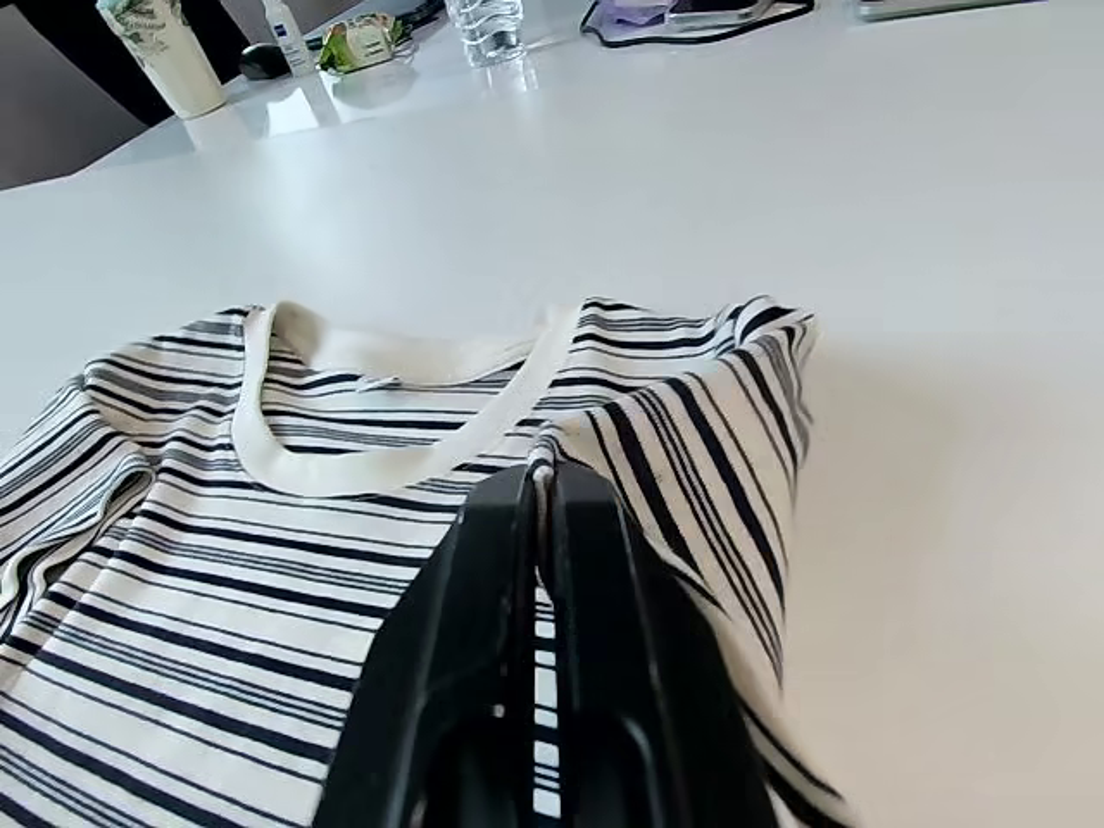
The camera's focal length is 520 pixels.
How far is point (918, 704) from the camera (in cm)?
12.7
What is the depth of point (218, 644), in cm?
16.3
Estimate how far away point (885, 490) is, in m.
0.163
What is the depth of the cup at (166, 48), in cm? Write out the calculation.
Physical size: about 8.2 cm
Edges: (140, 67), (192, 30)
Apparent size = sqrt((192 - 140)^2 + (67 - 30)^2) = 64 px
Distance from the camera = focal length * physical size / apparent size = 520 * 8.2 / 64 = 66.6 cm
